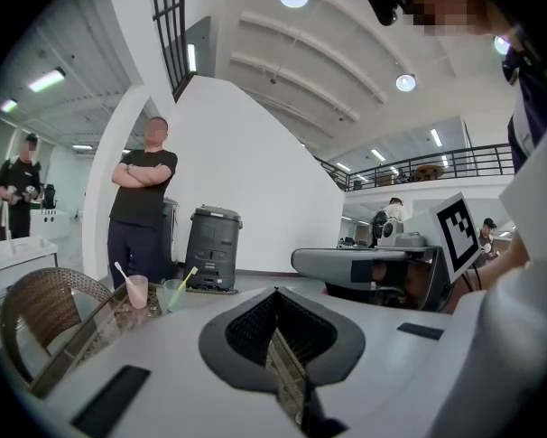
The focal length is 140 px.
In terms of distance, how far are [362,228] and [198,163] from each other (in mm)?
7637

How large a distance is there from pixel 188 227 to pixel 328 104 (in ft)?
20.410

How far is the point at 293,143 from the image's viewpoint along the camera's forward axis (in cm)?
245.4

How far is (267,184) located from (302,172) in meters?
0.782

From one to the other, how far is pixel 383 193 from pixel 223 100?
14.531 feet

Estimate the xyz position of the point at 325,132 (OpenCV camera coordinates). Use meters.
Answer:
(2.323, -3.918, 5.333)

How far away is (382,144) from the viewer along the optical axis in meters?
4.157

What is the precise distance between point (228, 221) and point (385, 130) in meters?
5.767

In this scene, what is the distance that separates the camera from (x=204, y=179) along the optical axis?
187.7 centimetres

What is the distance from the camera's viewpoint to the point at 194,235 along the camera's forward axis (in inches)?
51.23

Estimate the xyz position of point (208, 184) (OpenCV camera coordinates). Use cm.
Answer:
(-96.5, -51.6, 190.1)

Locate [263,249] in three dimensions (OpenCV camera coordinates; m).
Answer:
(-0.174, 0.513, 2.230)

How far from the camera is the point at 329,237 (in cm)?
285.2

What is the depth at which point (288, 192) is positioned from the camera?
2406 mm

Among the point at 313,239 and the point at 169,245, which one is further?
the point at 313,239

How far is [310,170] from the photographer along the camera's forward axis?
8.550 feet

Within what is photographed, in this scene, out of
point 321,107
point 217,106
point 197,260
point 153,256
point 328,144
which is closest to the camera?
point 153,256

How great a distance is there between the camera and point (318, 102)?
428.1 cm

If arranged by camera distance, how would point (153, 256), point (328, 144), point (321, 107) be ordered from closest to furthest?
point (153, 256) → point (321, 107) → point (328, 144)

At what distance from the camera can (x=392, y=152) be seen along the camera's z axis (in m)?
4.224

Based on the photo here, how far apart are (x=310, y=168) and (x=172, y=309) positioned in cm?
282.0

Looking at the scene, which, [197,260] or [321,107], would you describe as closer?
[197,260]
